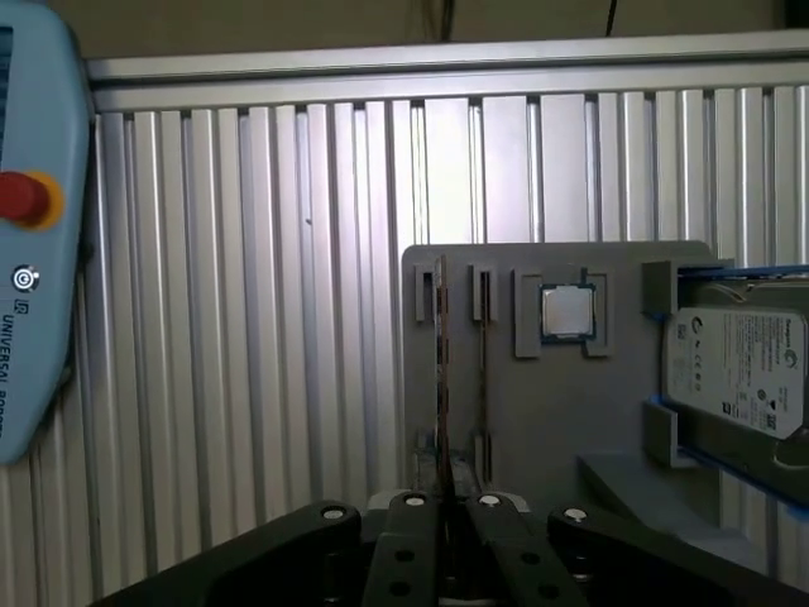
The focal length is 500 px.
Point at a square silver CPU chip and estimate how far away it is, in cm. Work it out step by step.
Pixel: (569, 306)
Edges: (568, 285), (568, 339)
Size in pixels = 339 − 285 = 54 px
Physical size ≈ 3.5 cm
Depth = focal length × physical size / size in pixels = 500 × 3.5 / 54 = 32.4 cm
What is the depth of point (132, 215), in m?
0.342
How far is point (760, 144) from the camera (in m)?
0.334
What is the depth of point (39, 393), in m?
0.316
